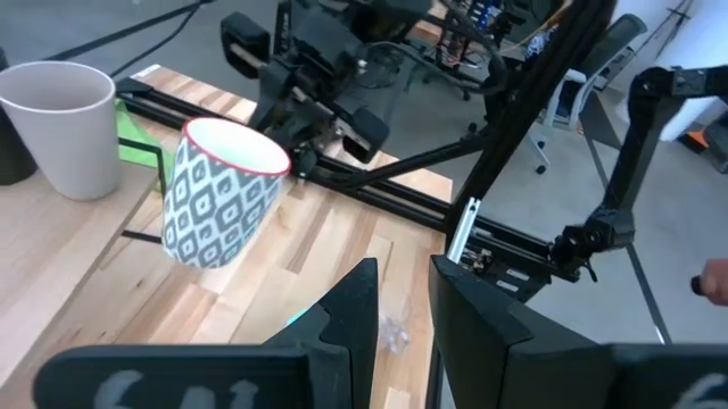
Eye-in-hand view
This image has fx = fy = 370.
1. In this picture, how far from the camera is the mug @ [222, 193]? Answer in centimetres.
27.2 centimetres
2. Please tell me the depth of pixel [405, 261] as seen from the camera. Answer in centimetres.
66.4 centimetres
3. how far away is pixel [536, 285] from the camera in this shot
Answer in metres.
0.758 metres
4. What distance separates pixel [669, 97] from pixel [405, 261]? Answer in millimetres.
487 millimetres
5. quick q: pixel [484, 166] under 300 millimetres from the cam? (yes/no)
No
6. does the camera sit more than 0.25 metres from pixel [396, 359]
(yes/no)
Yes
